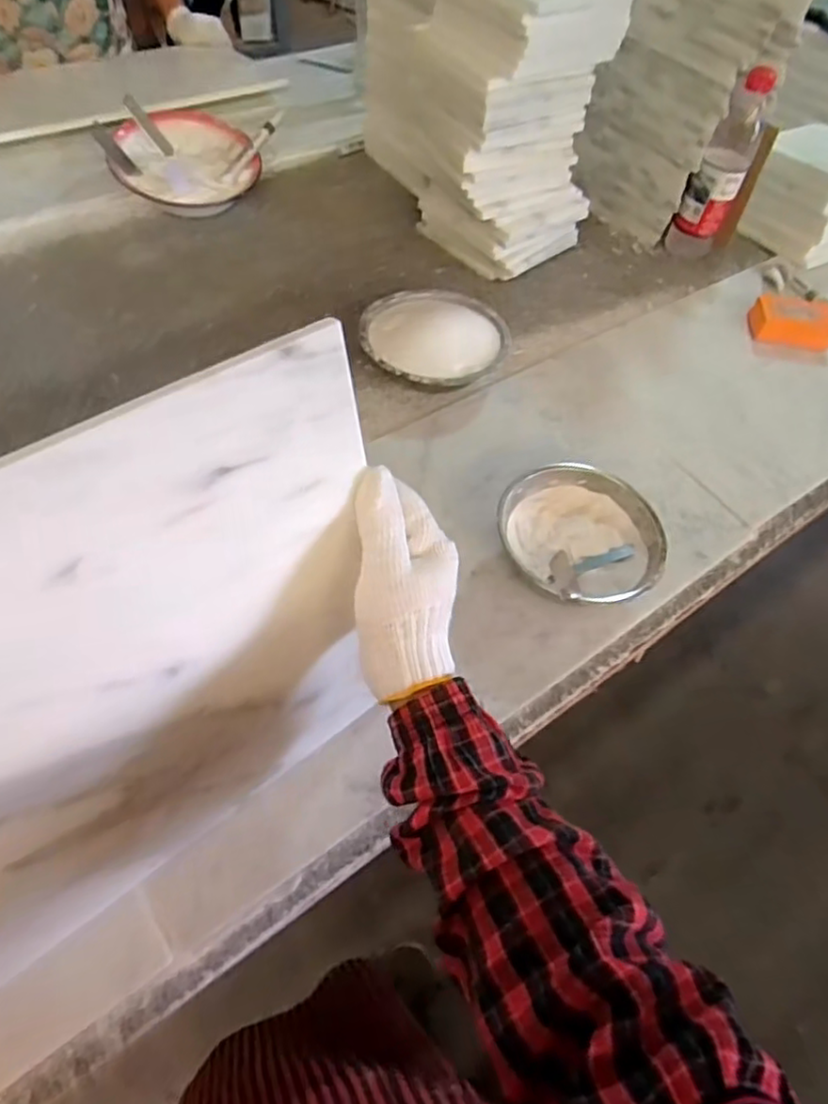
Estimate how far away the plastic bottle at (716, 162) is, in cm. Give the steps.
Edges: (770, 66), (679, 255)
Physical span ≈ 27.9 cm
Span in pixels = sqrt((770 - 679)^2 + (255 - 66)^2) = 210 px
Focal length ≈ 650 px
Distance = focal length * physical span / span in pixels = 650 * 27.9 / 210 = 86.4 cm
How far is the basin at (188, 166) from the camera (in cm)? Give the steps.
Edges: (106, 163), (262, 163)
Physical span ≈ 21.0 cm
Span in pixels = 262 - 106 = 156 px
Distance = focal length * physical span / span in pixels = 650 * 21.0 / 156 = 87.5 cm
